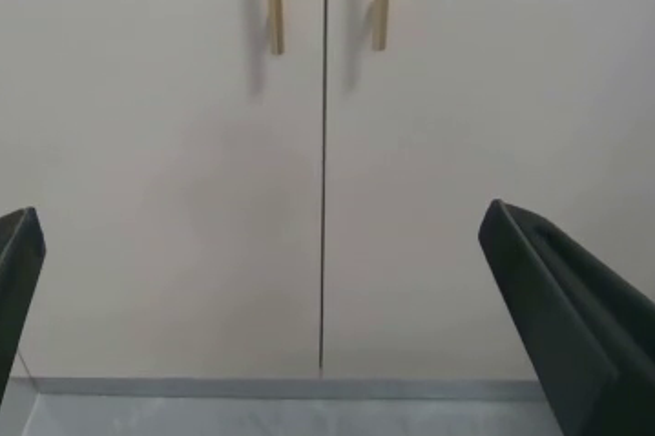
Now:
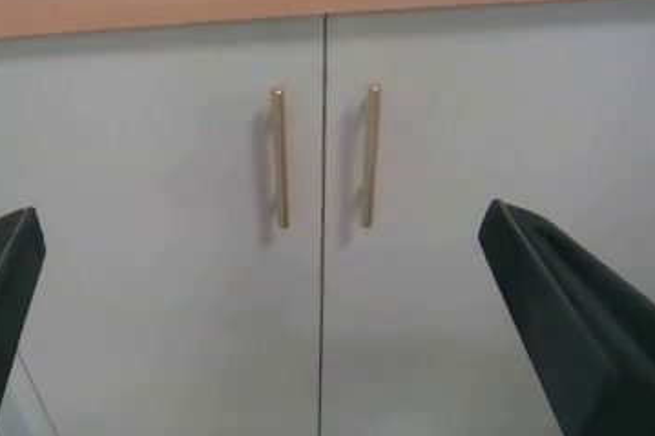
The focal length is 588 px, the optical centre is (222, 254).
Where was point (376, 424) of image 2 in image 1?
[387, 339]
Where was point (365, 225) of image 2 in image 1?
[378, 49]
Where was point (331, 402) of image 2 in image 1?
[334, 310]
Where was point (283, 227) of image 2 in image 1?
[278, 54]
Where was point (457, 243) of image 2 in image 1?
[486, 83]
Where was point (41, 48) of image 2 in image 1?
out of view
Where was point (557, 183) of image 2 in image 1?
out of view
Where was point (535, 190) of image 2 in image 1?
[583, 4]
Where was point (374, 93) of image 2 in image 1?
out of view
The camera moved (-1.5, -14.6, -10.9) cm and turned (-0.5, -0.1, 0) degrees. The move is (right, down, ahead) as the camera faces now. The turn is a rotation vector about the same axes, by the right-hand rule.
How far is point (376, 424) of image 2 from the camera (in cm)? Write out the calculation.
Match in image 1: (387, 339)
Lens distortion: small
Corrected for the turn = (387, 339) rotated by (0.5, 0.1, 0) degrees = (388, 334)
Parallax in y = 334 - 424 = -90 px
Pixels from centre = 334 - 254 = 80 px
Depth = (focal length × move down - pixels from centre × move ahead) / parallax = (588 × (-14.6) - 80 × (-10.9)) / (-90) = (-8584.8 - (-872)) / (-90) = -7712.8 / (-90) = 85.7 cm
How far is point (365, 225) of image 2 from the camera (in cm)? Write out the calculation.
Match in image 1: (378, 49)
Lens distortion: small
Corrected for the turn = (378, 49) rotated by (0.5, 0.1, 0) degrees = (380, 43)
Parallax in y = 43 - 225 = -182 px
Pixels from centre = 43 - 254 = -211 px
Depth = (focal length × move down - pixels from centre × move ahead) / parallax = (588 × (-14.6) - (-211) × (-10.9)) / (-182) = (-8584.8 - 2299.9) / (-182) = -10884.7 / (-182) = 59.8 cm
